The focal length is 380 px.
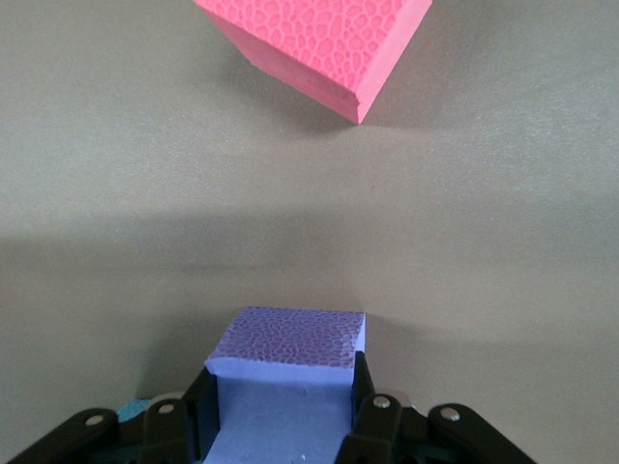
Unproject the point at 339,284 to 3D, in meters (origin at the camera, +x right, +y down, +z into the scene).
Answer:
(0.014, 0.025, 0.183)

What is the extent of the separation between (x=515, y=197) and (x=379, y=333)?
0.291 feet

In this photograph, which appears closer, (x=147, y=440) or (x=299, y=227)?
(x=147, y=440)

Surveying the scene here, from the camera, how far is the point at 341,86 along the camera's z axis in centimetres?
11.5

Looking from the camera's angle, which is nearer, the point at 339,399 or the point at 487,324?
the point at 339,399

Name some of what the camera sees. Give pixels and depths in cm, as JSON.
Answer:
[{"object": "purple block", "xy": [285, 371], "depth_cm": 12.9}]

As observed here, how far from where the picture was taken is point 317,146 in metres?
0.177

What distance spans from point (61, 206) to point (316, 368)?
0.170m

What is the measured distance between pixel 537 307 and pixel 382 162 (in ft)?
0.318

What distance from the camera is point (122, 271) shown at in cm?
20.1

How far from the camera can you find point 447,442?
0.323ft

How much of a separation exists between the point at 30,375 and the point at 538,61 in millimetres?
313

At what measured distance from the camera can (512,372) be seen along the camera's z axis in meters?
0.175

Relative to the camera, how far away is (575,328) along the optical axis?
168 millimetres

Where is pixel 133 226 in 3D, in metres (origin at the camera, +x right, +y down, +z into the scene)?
(-0.094, -0.004, 0.197)

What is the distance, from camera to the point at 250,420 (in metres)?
0.133

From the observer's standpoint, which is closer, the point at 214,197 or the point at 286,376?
the point at 286,376

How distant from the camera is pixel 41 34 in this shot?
19.3cm
